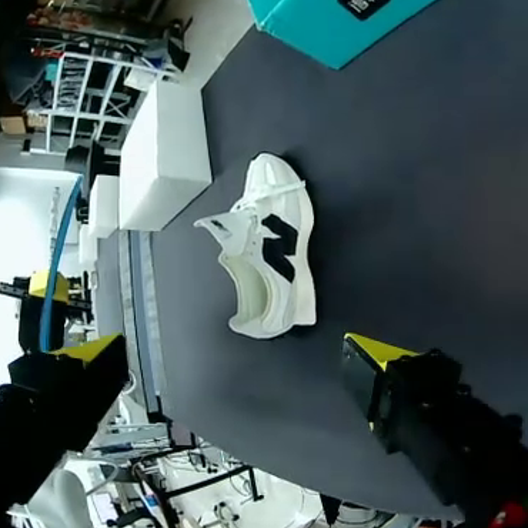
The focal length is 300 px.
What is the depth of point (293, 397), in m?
0.452
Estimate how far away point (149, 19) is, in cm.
426.5
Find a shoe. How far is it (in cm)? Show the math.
Location: (263, 234)
Edges: (219, 262), (309, 231)
Size in the image = √((309 − 219)² + (262 − 231)²) = 95 px
True size ≈ 14.3 cm
Depth = focal length × true size ÷ size in the image = 300 × 14.3 ÷ 95 = 45.2 cm
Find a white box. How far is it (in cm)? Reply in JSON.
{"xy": [164, 171], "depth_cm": 64.0}
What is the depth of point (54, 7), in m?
2.230
